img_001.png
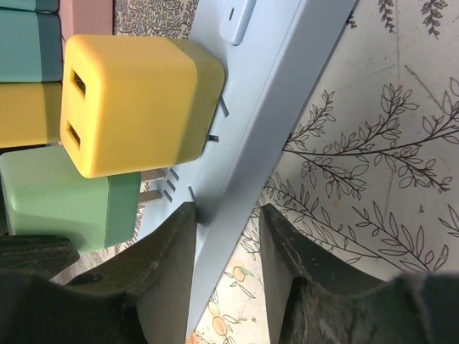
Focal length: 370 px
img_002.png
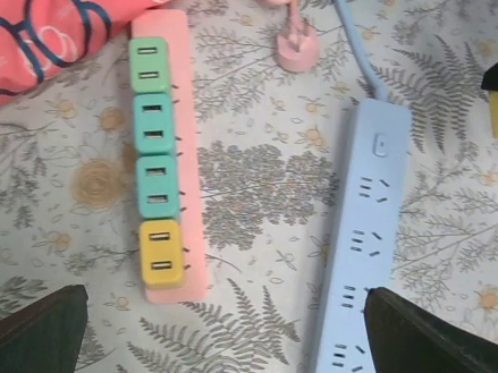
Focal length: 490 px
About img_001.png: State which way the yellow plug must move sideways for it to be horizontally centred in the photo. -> right
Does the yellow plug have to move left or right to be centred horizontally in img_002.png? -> right
